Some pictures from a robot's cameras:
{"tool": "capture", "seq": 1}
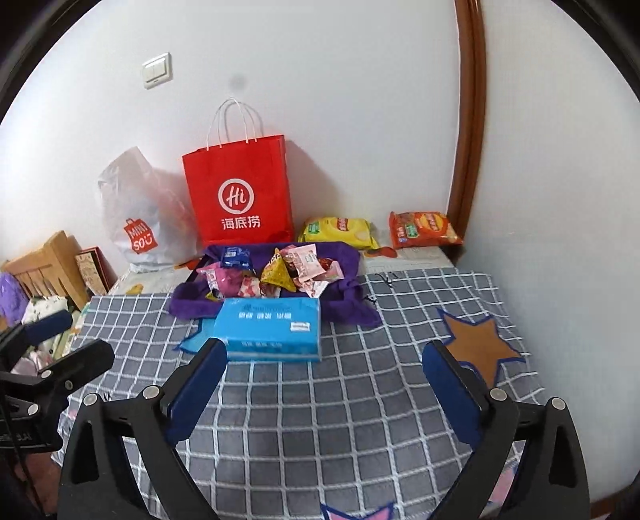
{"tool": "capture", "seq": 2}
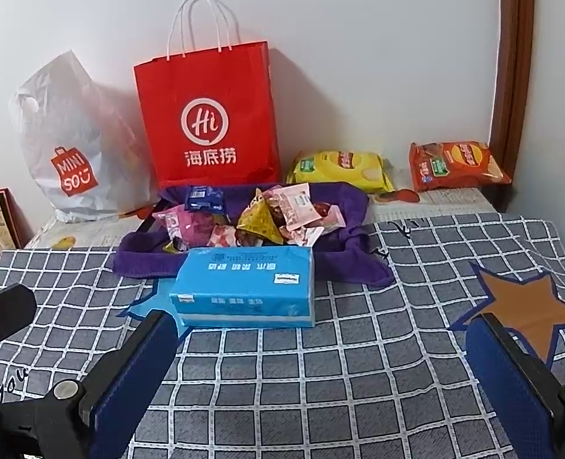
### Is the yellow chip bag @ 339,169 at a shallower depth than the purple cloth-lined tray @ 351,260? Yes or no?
no

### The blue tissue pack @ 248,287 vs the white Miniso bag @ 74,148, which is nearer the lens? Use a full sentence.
Of the blue tissue pack @ 248,287 and the white Miniso bag @ 74,148, the lower depth value goes to the blue tissue pack.

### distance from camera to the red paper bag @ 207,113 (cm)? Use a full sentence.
In this image, the depth of the red paper bag @ 207,113 is roughly 58.6 centimetres.

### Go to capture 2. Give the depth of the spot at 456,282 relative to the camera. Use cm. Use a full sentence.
Seen from the camera, the spot at 456,282 lies at a depth of 41.9 centimetres.

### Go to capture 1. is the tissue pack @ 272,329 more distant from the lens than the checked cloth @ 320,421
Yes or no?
yes

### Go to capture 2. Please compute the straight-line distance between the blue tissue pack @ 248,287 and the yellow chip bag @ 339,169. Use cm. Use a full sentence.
Between the blue tissue pack @ 248,287 and the yellow chip bag @ 339,169, the distance is 34.3 centimetres.

